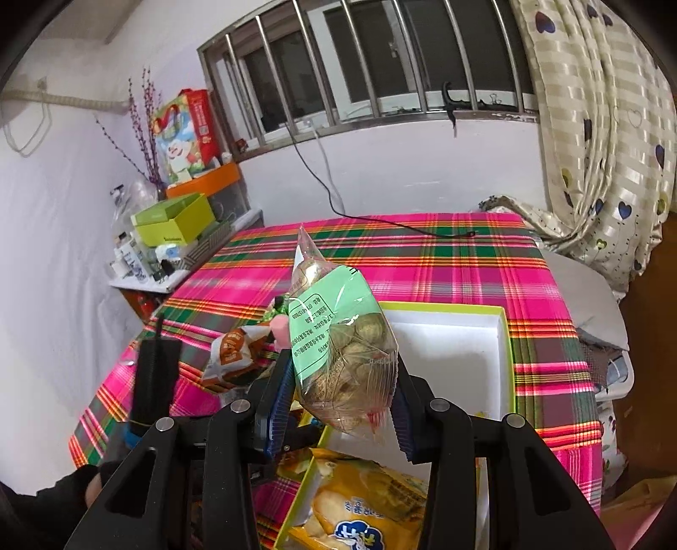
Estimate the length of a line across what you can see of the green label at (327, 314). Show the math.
Real size ≈ 4.6 cm
Endpoints: (291, 343), (367, 284)
Apparent size = sqrt((367 - 291)^2 + (343 - 284)^2) = 96 px
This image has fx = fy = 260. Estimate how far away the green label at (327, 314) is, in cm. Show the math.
Distance = focal length * real size / apparent size = 260 * 4.6 / 96 = 12.5 cm
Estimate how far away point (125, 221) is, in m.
0.68
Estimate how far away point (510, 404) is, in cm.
16.6
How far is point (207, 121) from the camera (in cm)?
69.1
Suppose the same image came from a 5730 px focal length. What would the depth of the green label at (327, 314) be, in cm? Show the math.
Distance = focal length * real size / apparent size = 5730 * 4.6 / 96 = 274.6 cm
